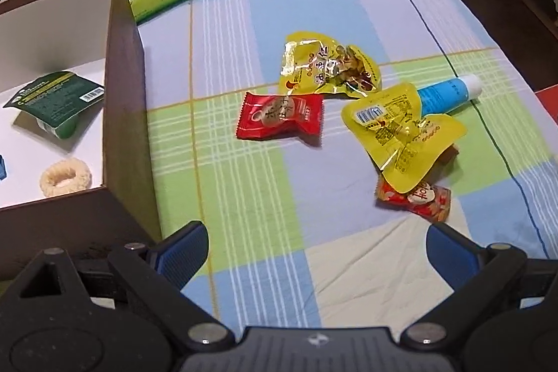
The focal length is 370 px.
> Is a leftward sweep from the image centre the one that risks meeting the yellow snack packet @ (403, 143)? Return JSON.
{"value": "no"}
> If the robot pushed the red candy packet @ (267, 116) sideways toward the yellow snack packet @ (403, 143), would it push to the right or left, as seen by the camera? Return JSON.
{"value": "right"}
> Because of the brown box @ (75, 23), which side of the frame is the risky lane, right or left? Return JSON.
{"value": "left"}
